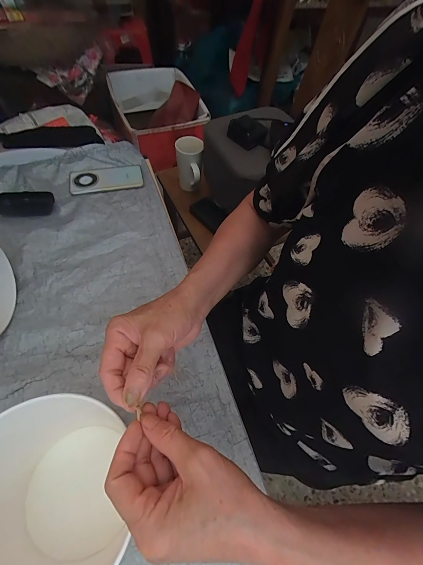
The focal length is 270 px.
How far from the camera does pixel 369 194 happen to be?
0.744 ft

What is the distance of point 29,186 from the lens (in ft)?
1.890

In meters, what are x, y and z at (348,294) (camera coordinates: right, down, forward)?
(0.121, 0.011, 0.240)

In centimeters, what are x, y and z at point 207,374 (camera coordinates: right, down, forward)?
(-0.7, 14.1, 41.8)

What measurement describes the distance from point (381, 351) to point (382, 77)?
21.1 cm

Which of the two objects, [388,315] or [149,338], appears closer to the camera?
[388,315]

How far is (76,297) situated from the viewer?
0.471 meters

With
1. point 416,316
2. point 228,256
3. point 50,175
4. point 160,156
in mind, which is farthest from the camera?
point 160,156

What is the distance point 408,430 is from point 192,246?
3.925ft

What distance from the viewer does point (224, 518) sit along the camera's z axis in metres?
0.182

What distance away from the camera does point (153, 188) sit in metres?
0.636

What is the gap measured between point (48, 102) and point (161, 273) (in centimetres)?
97.2

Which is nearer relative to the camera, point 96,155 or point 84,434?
point 84,434

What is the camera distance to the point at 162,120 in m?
1.370

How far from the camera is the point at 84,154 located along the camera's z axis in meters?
0.660

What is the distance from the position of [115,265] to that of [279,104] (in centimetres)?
174.4

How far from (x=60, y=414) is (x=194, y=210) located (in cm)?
68.3

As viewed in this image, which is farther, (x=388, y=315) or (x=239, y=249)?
(x=239, y=249)

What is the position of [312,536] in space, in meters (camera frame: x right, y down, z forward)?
(0.071, 0.179, 0.192)

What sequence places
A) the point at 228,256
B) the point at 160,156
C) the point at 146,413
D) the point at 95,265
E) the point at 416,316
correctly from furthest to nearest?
the point at 160,156, the point at 95,265, the point at 228,256, the point at 146,413, the point at 416,316

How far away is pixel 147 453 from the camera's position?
0.236 meters

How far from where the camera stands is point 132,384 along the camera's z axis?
0.799ft

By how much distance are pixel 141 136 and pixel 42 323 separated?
0.996 m
